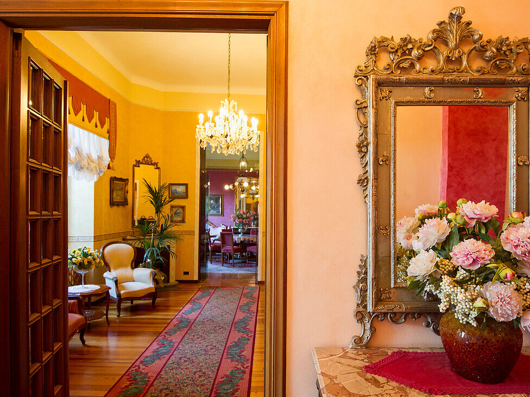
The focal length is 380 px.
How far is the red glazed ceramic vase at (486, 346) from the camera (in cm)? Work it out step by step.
Endpoints: (440, 336), (522, 336)
Actual size ≈ 28.1 cm
Size in pixels = 522 − 440 = 82 px
Depth = focal length × actual size ÷ size in pixels = 380 × 28.1 ÷ 82 = 130.2 cm
